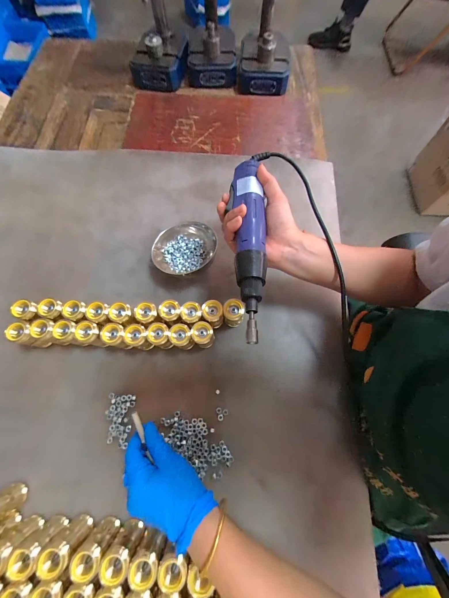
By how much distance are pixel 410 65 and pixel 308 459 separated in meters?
2.02

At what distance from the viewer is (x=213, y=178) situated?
0.48 m

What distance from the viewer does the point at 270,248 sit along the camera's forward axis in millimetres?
292

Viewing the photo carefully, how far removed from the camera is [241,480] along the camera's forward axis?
0.32 metres

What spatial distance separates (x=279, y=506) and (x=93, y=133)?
2.723 ft

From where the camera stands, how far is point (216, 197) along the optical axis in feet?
1.52

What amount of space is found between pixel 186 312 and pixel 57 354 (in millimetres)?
228

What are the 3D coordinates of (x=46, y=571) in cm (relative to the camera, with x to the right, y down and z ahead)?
(-19.3, 29.7, 25.1)

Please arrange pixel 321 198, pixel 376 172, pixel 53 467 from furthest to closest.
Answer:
pixel 376 172, pixel 321 198, pixel 53 467

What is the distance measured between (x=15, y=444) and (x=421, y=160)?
5.462ft

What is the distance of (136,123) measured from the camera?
53.3cm

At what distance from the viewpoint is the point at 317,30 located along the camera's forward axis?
136.1 centimetres

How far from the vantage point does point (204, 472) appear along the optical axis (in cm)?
32.5

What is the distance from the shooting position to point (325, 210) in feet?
1.54

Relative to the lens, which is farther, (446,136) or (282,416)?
(446,136)

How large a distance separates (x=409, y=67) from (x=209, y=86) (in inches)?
57.38

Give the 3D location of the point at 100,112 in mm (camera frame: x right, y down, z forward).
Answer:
(-302, -453, 561)

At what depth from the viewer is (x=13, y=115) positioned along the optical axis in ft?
1.83

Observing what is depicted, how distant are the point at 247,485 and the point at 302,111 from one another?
29.64 inches

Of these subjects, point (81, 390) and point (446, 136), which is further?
point (446, 136)

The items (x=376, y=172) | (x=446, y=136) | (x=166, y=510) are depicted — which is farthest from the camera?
(x=376, y=172)

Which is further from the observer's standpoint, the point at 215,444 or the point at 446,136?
the point at 446,136

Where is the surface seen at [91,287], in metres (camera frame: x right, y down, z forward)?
(-0.242, -0.021, 0.419)
